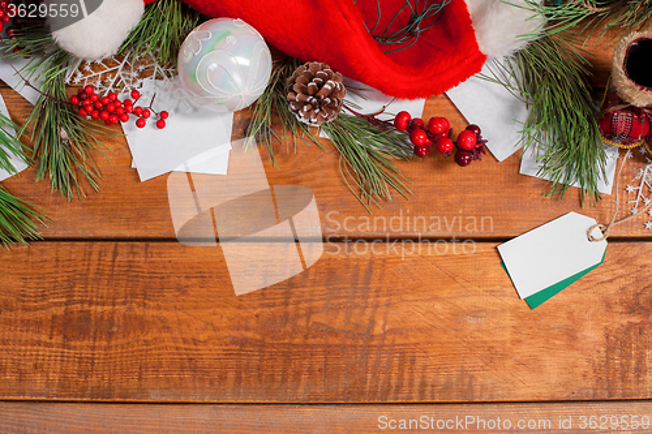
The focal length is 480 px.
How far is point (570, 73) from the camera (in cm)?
42.4
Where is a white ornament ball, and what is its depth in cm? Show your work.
Location: (224, 64)
Edges: (209, 21), (240, 108)
Size in the image = √((240 − 209)² + (108 − 21)²) = 92 px
True size ≈ 7.4 cm
Distance from the camera = focal length × true size ÷ size in the image = 480 × 7.4 ÷ 92 = 38.6 cm
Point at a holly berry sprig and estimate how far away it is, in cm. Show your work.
Location: (115, 108)
Edges: (71, 99), (167, 117)
Size in the image = √((167 − 71)² + (117 − 99)²) = 98 px
True size ≈ 8.6 cm
Distance from the camera = focal length × true size ÷ size in the image = 480 × 8.6 ÷ 98 = 42.1 cm
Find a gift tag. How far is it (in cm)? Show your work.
Location: (552, 257)
Edges: (511, 279), (599, 231)
Size in the image = √((599 − 511)² + (279 − 231)²) = 100 px
True size ≈ 9.0 cm
Distance from the camera = focal length × true size ÷ size in the image = 480 × 9.0 ÷ 100 = 43.2 cm
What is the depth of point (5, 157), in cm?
42.7
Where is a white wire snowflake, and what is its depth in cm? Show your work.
Location: (118, 73)
Edges: (67, 77), (174, 69)
Size in the image = √((174 − 67)² + (77 − 69)²) = 107 px
True size ≈ 9.8 cm
Distance from the camera = focal length × true size ÷ size in the image = 480 × 9.8 ÷ 107 = 44.0 cm
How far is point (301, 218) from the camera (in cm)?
43.9
